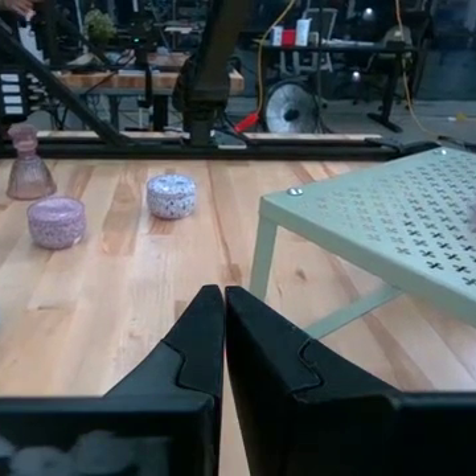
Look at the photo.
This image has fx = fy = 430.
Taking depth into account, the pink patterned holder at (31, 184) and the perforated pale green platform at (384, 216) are 48.8cm apart.
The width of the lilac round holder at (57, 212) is 5.9cm.
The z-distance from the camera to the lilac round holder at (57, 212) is 46.1cm.
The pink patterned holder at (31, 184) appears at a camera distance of 59.6cm.
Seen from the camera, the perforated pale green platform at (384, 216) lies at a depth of 24.0cm.
